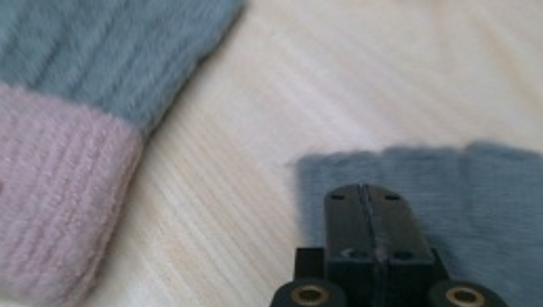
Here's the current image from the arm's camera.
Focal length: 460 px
how far away is the spot at pixel (196, 255) from the camera in this shot
In cm, please.
12.7

Can you estimate how far the spot at pixel (205, 228) is from the pink cuff at (7, 146), in cm?
5.7

Next, the distance between the spot at pixel (247, 47) and the spot at pixel (426, 59). In cm, please.
5.9

Distance between the spot at pixel (43, 1) and the spot at pixel (196, 255) please
In cm, please.
9.7

Please report the distance between the lens and the pink cuff at (7, 146). In cm, please.
13.0

What's the 3D distance the spot at pixel (280, 99) to the spot at pixel (165, 83), in cm?
3.5

How far is the spot at pixel (280, 99) from me, looking through this camera, in cm?
14.7

the depth at the spot at pixel (165, 83), in cm?
14.2

